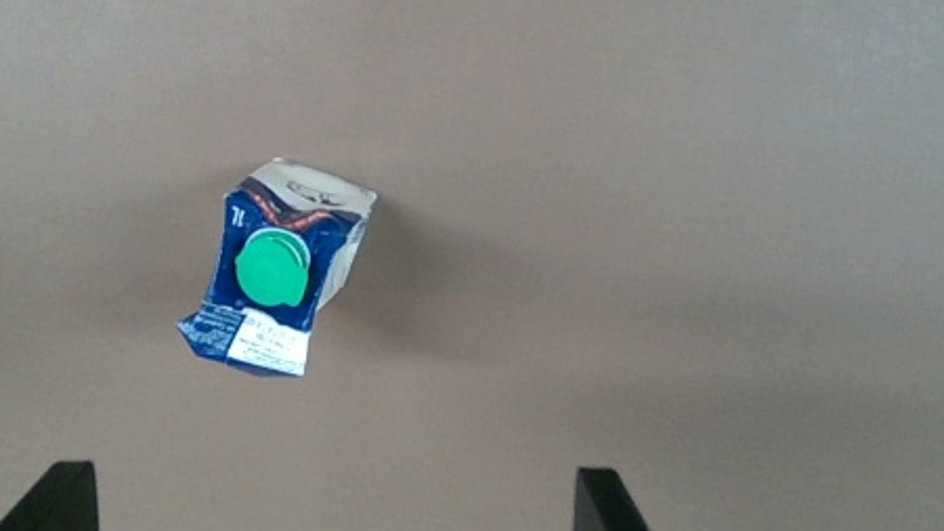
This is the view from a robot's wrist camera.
400 mm forward along the gripper axis — would that still leave it short of the green cap? No.
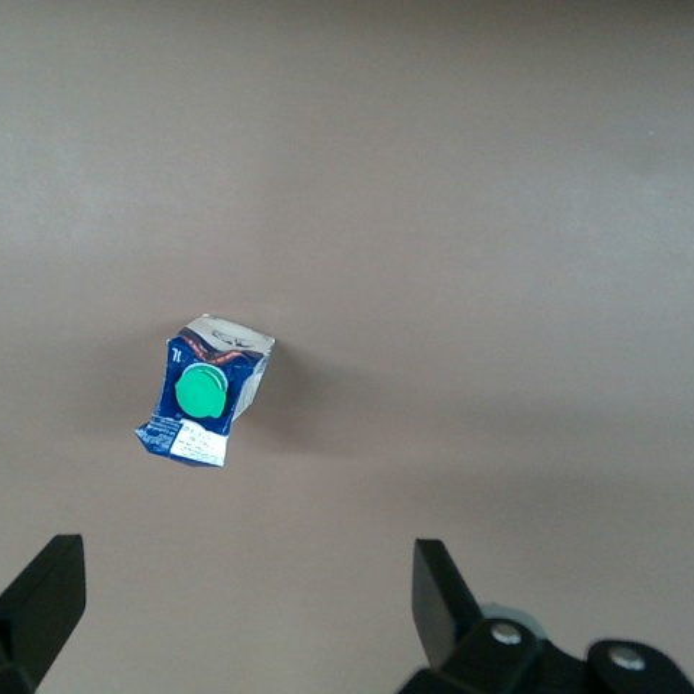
100 mm forward along the gripper axis — would that still leave it short of the green cap? Yes.
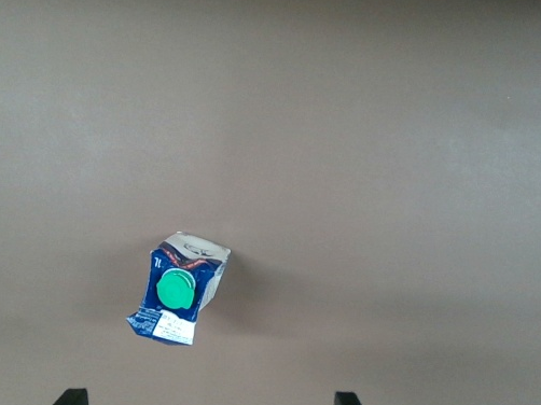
260 mm forward along the gripper axis — would that still leave it short of the green cap? No.
